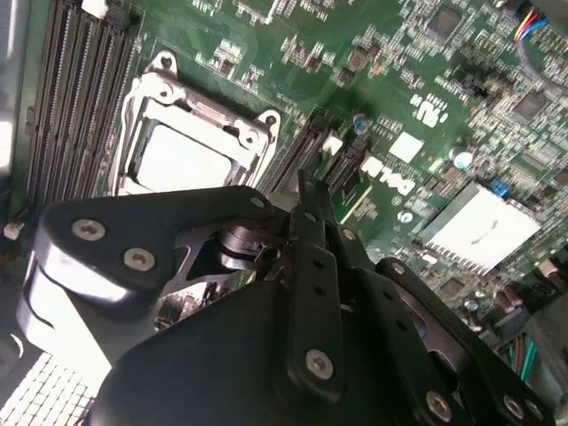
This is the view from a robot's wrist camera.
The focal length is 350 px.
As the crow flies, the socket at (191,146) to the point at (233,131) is 0.024 m.
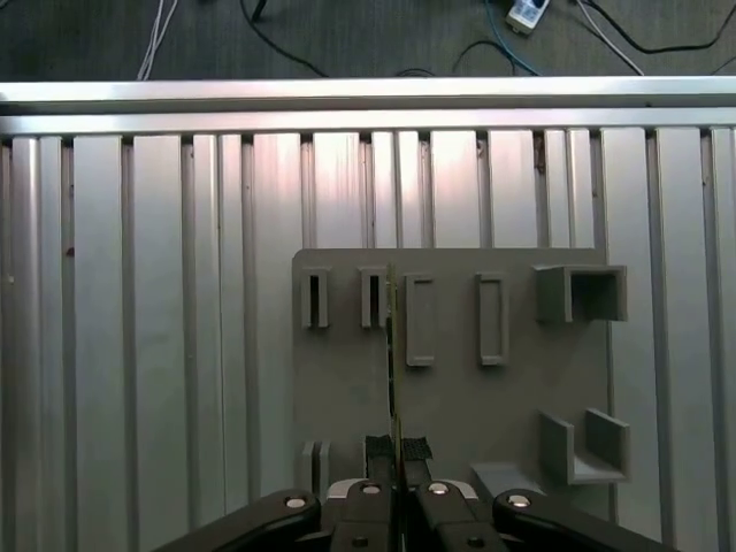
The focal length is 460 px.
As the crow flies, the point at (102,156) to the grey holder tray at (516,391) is 0.316 m.
